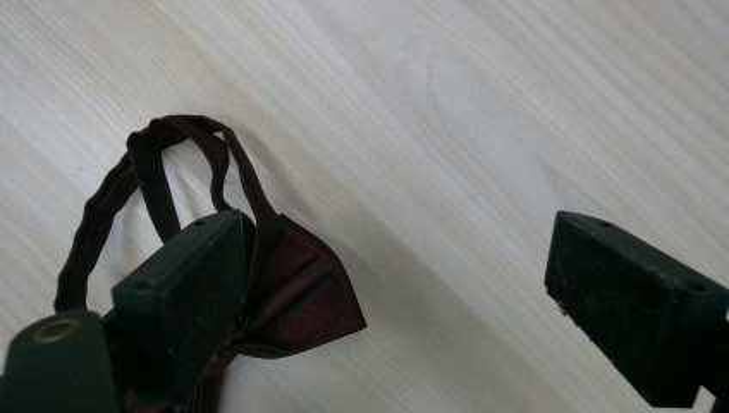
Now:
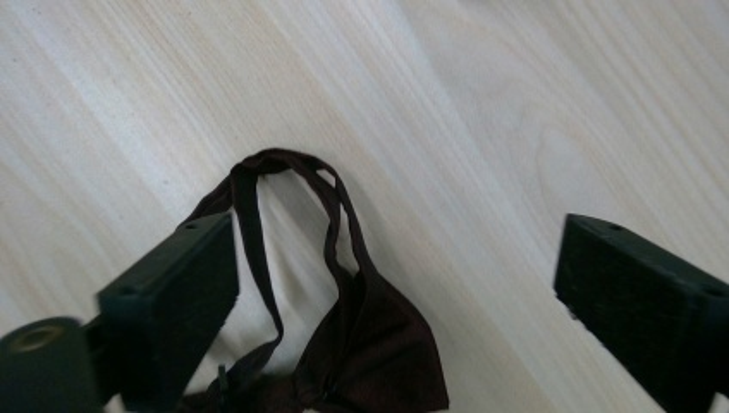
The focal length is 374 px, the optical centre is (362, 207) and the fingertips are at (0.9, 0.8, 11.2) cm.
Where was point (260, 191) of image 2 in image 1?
[167, 162]
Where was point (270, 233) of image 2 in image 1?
[183, 197]
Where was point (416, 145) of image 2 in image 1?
[309, 94]
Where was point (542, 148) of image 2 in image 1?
[431, 76]
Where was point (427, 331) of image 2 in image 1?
[335, 261]
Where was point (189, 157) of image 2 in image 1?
[100, 142]
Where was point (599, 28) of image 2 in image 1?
out of view
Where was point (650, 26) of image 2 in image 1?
out of view
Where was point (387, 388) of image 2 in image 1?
[303, 320]
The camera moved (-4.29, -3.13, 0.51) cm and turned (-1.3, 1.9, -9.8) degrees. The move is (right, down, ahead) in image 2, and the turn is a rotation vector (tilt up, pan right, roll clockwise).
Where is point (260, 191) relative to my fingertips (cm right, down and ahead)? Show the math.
In image 1: (167, 162)
Lens distortion: small
Without the rotation = (167, 162) rotated by (1.3, -1.9, 9.8) degrees = (162, 118)
Disparity in x = 162 − 260 = -98 px
Pixels from centre = 162 − 362 = -200 px
Depth = (focal length × move right − pixels from centre × move ahead) / disparity = (374 × (-4.29) − (-200) × 0.51) / (-98) = (-1604.46 − (-102)) / (-98) = -1502.46 / (-98) = 15.3 cm
Right of the camera = (x − centre x) × depth / focal length = (260 − 362) × 15.3 / 374 = -4.2 cm
Down from the camera = (y − centre y) × depth / focal length = (191 − 207) × 15.3 / 374 = -0.7 cm
Offset = (right, down, depth) − fingertips = (-4.2, -0.7, 15.3) − (0.9, 0.8, 11.2) = (-5.1, -1.5, 4.1) cm
Is that point where the fingertips would close? no
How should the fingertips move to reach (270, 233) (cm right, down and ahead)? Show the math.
In image 1: (183, 197)
Lens distortion: small
Without the rotation = (183, 197) rotated by (1.3, -1.9, 9.8) degrees = (172, 156)
Disparity in x = 172 − 270 = -98 px
Pixels from centre = 172 − 362 = -190 px
Depth = (focal length × move right − pixels from centre × move ahead) / disparity = (374 × (-4.29) − (-190) × 0.51) / (-98) = (-1604.46 − (-96.9)) / (-98) = -1507.56 / (-98) = 15.4 cm
Right of the camera = (x − centre x) × depth / focal length = (270 − 362) × 15.4 / 374 = -3.8 cm
Down from the camera = (y − centre y) × depth / focal length = (233 − 207) × 15.4 / 374 = 1.1 cm
Offset = (right, down, depth) − fingertips = (-3.8, 1.1, 15.4) − (0.9, 0.8, 11.2) = (-4.7, 0.3, 4.2) cm
Is that point where the fingertips would close? no
